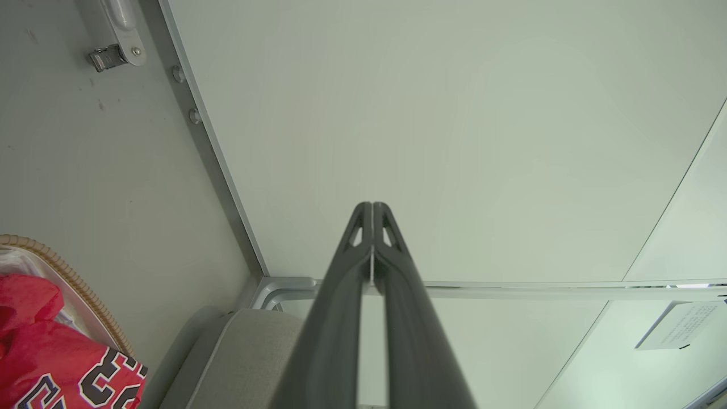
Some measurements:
Of the point at (201, 82) and the point at (196, 224), the one farther from the camera is the point at (196, 224).
The point at (153, 50) lies at a distance from the point at (92, 162) of about 11 inches.
The picture puts the point at (92, 162) at a depth of 18 inches.
The point at (543, 305) sits 33 inches from the camera.
Given the point at (192, 170) and the point at (153, 50), the farther one from the lens is the point at (192, 170).
The 3D distance between the point at (496, 207) and the point at (192, 170) comes to 30 inches.
The point at (496, 207) has a depth from the camera of 27 inches.
